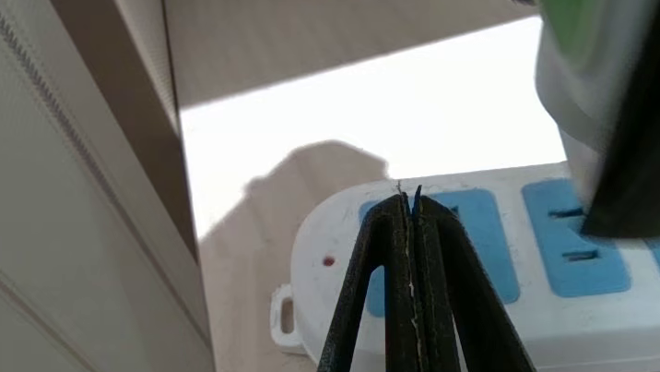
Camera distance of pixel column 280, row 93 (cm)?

30.4 cm

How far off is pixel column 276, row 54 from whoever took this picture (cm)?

32.5 cm

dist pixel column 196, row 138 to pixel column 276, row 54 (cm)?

6.8 cm

